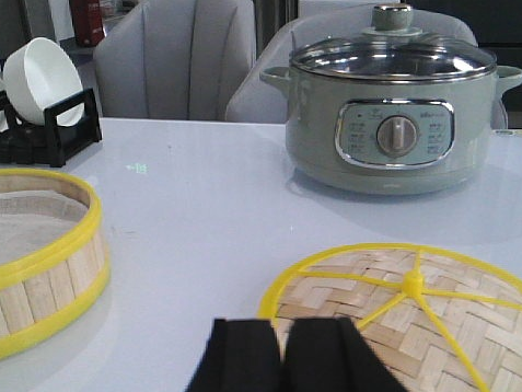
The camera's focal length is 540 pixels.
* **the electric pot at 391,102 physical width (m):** 0.256
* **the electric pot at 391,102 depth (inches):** 21.3
